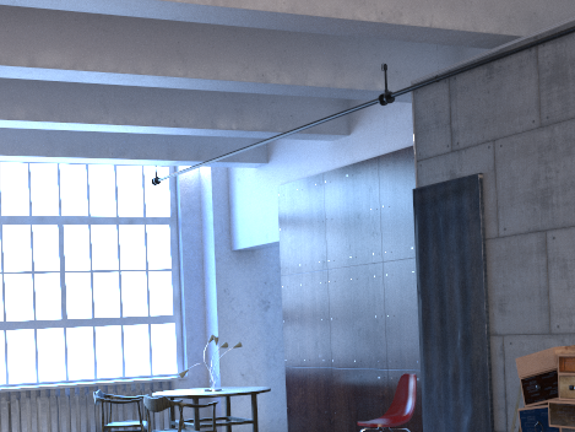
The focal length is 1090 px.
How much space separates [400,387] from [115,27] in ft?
13.8

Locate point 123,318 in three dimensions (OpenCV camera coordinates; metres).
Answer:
(-2.15, 1.34, 14.13)

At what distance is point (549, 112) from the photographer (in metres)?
7.34

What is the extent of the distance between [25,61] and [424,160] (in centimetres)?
314

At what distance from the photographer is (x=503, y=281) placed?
7731 millimetres

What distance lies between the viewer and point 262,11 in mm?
7033

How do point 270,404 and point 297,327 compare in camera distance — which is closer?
point 297,327

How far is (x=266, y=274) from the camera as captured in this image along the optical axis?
1461 cm

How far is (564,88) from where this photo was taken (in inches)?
284

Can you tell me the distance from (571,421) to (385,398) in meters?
5.09

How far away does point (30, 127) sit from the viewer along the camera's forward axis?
410 inches

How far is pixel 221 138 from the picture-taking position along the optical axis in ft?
43.3

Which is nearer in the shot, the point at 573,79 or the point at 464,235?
the point at 573,79

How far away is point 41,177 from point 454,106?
710 centimetres

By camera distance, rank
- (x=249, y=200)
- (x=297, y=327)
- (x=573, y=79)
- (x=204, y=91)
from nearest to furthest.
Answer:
(x=573, y=79) → (x=204, y=91) → (x=297, y=327) → (x=249, y=200)

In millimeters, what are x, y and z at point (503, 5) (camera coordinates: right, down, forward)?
(1530, -1484, 7913)

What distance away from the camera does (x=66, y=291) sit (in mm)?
13837

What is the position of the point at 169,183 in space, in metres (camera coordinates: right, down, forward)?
(-1.58, -0.43, 14.65)

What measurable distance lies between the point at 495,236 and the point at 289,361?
5.45m

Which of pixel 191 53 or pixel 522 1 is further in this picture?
pixel 191 53

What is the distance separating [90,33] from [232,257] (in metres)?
6.36

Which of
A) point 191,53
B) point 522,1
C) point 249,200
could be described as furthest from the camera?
point 249,200

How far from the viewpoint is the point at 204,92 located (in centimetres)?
1098
